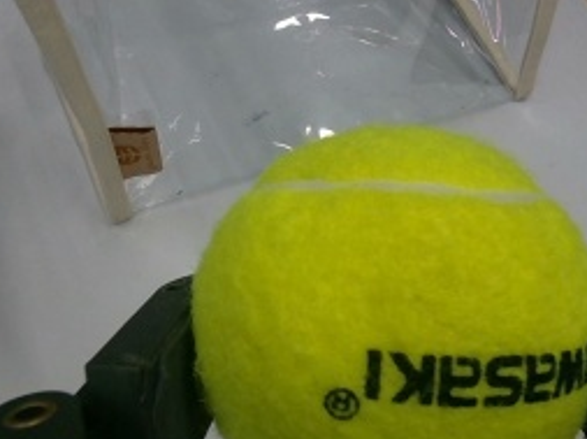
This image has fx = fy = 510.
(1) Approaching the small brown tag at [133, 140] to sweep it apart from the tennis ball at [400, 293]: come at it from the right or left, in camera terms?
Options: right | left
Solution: right
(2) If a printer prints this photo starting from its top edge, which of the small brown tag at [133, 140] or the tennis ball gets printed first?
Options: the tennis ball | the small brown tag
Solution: the small brown tag
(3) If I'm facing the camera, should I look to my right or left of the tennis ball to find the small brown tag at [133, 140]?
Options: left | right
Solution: right
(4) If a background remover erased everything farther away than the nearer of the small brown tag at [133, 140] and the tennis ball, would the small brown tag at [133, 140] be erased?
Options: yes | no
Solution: yes
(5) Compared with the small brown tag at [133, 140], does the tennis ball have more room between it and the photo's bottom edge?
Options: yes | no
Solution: no
